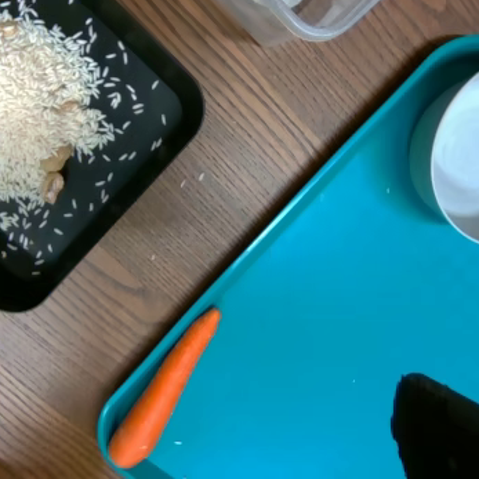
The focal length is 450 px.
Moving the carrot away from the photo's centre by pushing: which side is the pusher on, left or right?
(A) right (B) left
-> (A) right
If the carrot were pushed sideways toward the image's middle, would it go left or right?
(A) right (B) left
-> (A) right
